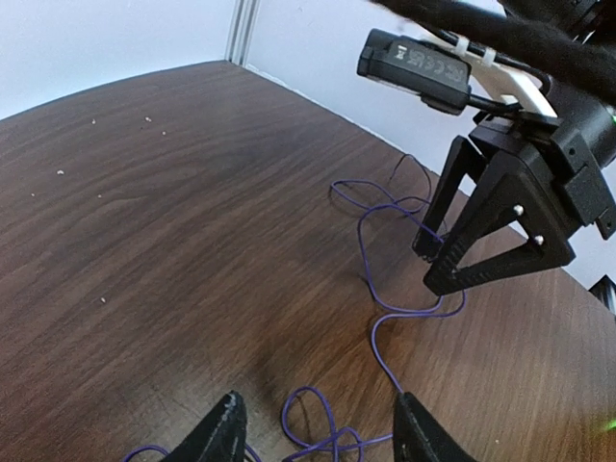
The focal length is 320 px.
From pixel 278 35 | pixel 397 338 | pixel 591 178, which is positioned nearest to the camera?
pixel 591 178

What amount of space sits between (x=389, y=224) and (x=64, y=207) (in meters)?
0.259

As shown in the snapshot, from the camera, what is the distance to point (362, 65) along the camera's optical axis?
0.125 meters

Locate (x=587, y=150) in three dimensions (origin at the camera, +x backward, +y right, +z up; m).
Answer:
(-0.097, 0.111, 0.037)

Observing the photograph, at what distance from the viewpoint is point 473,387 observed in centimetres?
18.0

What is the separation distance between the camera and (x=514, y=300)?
0.251 m

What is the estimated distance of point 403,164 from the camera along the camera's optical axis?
0.363 m

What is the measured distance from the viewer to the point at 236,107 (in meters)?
0.350

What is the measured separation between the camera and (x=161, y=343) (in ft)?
0.490

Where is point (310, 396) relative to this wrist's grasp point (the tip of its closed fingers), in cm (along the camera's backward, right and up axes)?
(-6.1, -0.4, -2.7)

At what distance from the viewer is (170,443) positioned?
11.7 cm

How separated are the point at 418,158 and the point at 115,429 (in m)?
0.441

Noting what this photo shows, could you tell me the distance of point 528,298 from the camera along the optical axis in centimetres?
25.9

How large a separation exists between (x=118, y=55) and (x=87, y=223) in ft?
1.011

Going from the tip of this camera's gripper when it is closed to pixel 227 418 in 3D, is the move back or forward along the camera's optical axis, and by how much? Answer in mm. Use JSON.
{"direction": "back", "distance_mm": 18}

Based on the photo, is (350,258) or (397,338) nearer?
(397,338)

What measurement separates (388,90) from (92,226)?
1.272 ft

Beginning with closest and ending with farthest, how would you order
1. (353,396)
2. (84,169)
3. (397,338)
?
(353,396)
(397,338)
(84,169)

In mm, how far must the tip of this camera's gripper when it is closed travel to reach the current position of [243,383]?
70

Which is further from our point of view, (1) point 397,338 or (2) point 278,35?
(2) point 278,35

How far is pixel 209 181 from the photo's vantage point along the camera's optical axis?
247 mm

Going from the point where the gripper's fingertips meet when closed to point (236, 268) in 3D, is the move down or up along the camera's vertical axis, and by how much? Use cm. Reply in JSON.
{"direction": "up", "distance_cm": 3.6}

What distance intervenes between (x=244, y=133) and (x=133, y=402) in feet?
0.873

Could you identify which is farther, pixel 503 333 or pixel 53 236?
pixel 503 333

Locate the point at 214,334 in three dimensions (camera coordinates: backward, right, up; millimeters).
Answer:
(-163, -55, -50)

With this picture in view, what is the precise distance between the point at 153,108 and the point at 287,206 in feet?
0.673

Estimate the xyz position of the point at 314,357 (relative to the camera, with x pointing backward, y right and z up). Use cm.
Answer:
(-17.0, -0.1, -6.4)
